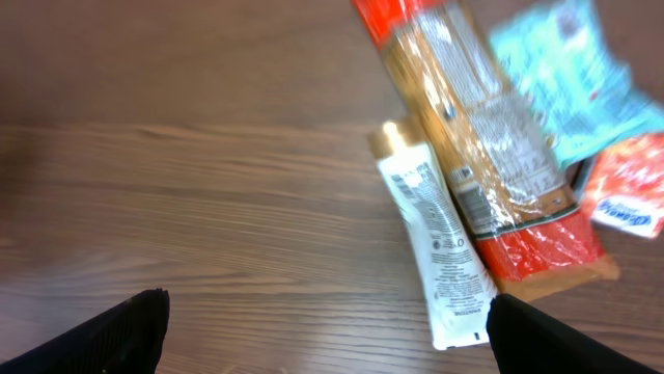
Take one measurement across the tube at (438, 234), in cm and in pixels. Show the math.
Real size: about 20.5 cm
Opposite edges: (402, 120), (473, 344)
Apparent size = sqrt((473 - 402)^2 + (344 - 120)^2) = 235 px
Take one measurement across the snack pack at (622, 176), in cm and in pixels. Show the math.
Real size: about 6.6 cm
Opposite edges: (622, 141), (622, 230)
Apparent size = 230 - 141 = 89 px
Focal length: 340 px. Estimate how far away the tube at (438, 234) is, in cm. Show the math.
Depth = focal length * real size / apparent size = 340 * 20.5 / 235 = 29.7 cm
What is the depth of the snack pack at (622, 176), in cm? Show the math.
Depth = focal length * real size / apparent size = 340 * 6.6 / 89 = 25.2 cm
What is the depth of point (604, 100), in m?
0.251
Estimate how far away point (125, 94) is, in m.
0.410
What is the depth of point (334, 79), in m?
0.336
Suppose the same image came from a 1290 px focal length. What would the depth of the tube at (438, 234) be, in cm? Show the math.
Depth = focal length * real size / apparent size = 1290 * 20.5 / 235 = 112.5 cm
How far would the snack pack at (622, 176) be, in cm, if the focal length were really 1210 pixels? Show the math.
Depth = focal length * real size / apparent size = 1210 * 6.6 / 89 = 89.7 cm
